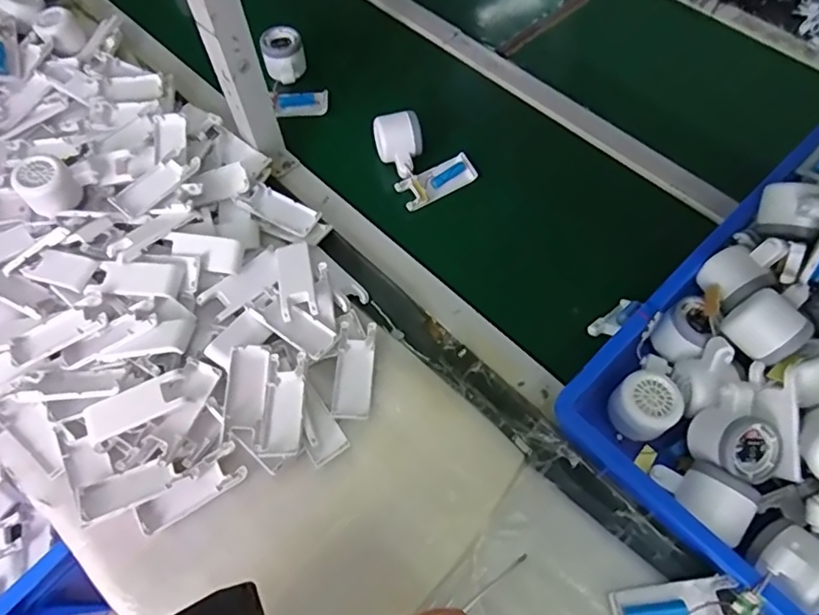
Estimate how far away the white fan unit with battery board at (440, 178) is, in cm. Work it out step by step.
Edge pixels: (399, 111), (442, 197)
Physical size: about 12.4 cm
Size in the image = sqrt((442 - 399)^2 + (197 - 111)^2) = 96 px
Focal length: about 560 px
Depth = focal length * physical size / size in the image = 560 * 12.4 / 96 = 72.3 cm
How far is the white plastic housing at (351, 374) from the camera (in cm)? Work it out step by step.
Edge pixels: (356, 317), (347, 419)
Physical size: about 10.6 cm
Size in the image = sqrt((356 - 347)^2 + (419 - 317)^2) = 102 px
Depth = focal length * physical size / size in the image = 560 * 10.6 / 102 = 58.2 cm
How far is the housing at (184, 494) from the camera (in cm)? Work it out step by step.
Edge pixels: (146, 535), (243, 465)
Physical size: about 11.4 cm
Size in the image = sqrt((243 - 146)^2 + (535 - 465)^2) = 120 px
Depth = focal length * physical size / size in the image = 560 * 11.4 / 120 = 53.2 cm
